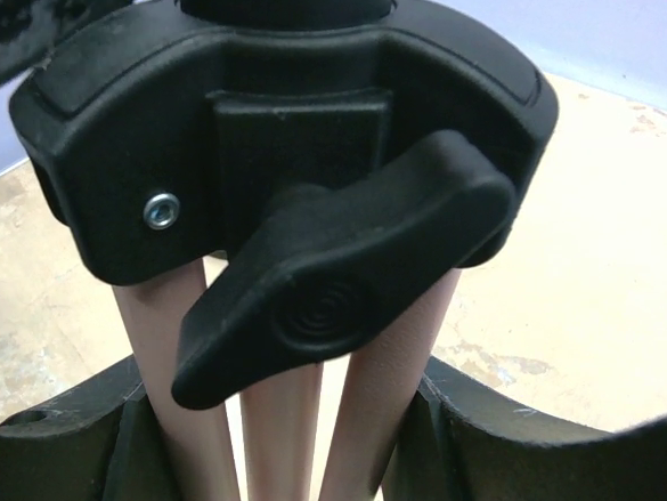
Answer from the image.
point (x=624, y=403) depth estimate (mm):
360
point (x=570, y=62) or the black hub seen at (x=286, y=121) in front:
black hub seen at (x=286, y=121)
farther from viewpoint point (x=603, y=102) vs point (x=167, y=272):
point (x=603, y=102)
